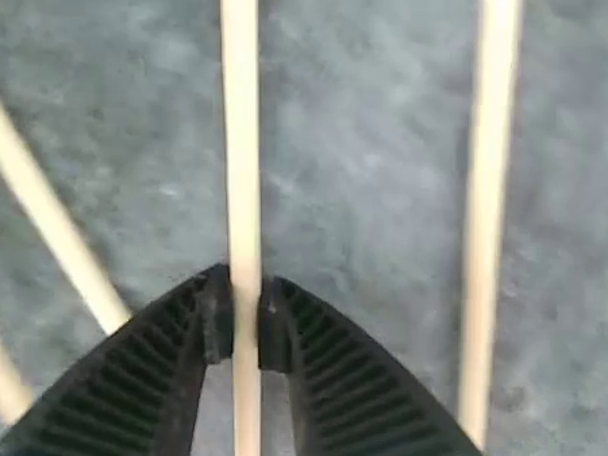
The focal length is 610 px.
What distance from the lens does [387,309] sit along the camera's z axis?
0.416 ft

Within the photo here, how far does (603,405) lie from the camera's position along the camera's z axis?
139 mm

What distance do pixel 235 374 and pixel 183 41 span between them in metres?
0.067

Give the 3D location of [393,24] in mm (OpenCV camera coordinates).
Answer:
(15, -35, 103)

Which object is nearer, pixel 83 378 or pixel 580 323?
pixel 83 378

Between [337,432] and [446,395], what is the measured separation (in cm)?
5.6

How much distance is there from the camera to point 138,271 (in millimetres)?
121

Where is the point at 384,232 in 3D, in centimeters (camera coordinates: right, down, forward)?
(1.6, 0.1, 12.0)

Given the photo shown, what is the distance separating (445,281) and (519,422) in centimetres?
4.1

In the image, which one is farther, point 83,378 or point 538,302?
point 538,302

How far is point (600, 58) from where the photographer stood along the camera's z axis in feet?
0.350

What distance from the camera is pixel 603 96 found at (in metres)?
0.110

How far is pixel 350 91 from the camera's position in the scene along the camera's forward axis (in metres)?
0.107

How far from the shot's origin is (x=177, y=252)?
0.392 ft

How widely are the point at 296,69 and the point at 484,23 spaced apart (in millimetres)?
33

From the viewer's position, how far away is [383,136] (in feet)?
0.365

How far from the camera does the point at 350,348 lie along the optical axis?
0.343ft

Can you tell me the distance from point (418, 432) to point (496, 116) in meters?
0.056

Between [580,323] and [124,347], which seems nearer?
[124,347]

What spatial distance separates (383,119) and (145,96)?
43mm

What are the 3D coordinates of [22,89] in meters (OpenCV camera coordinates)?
(-0.049, -0.024, 0.105)
